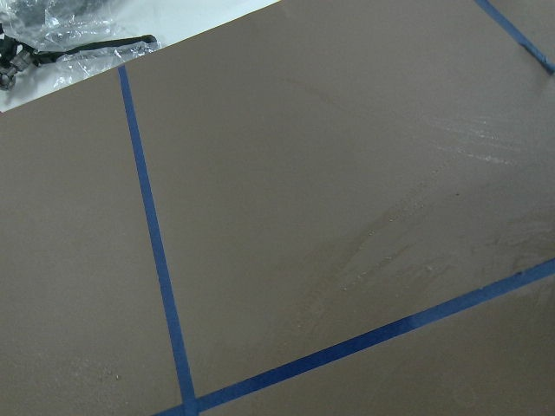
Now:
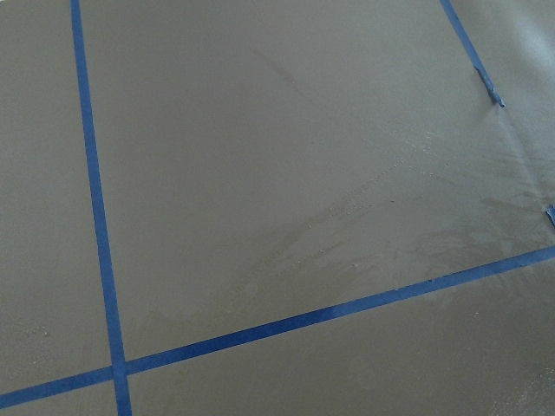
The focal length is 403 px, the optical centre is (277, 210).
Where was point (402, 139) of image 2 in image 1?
[455, 130]
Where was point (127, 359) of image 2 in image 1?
[197, 395]
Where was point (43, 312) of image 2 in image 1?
[114, 355]
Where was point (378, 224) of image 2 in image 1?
[445, 220]
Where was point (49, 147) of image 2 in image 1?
[110, 200]
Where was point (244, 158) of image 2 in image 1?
[292, 177]
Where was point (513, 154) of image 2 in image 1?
out of view
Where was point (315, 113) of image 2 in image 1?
[356, 122]
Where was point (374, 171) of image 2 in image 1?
[430, 166]
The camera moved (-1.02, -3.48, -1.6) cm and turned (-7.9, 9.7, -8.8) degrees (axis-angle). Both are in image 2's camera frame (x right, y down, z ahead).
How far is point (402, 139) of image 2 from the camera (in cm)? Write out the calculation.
Same point in image 1: (455, 130)
Lens distortion: small
With the camera's turn undone = (455, 130) rotated by (7.9, -9.7, 8.8) degrees = (397, 100)
Disparity in y = 100 - 139 = -39 px
Pixels from centre = 100 - 210 = -110 px
Depth = (focal length * move down - pixels from centre * move ahead) / disparity = (403 * (-3.48) - (-110) * (-1.6)) / (-39) = (-1402.44 - 176) / (-39) = -1578.44 / (-39) = 40.5 cm
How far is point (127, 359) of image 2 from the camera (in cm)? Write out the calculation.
Same point in image 1: (197, 395)
Lens distortion: small
With the camera's turn undone = (197, 395) rotated by (7.9, -9.7, 8.8) degrees = (105, 320)
Disparity in y = 320 - 359 = -39 px
Pixels from centre = 320 - 210 = 110 px
Depth = (focal length * move down - pixels from centre * move ahead) / disparity = (403 * (-3.48) - 110 * (-1.6)) / (-39) = (-1402.44 - (-176)) / (-39) = -1226.44 / (-39) = 31.4 cm
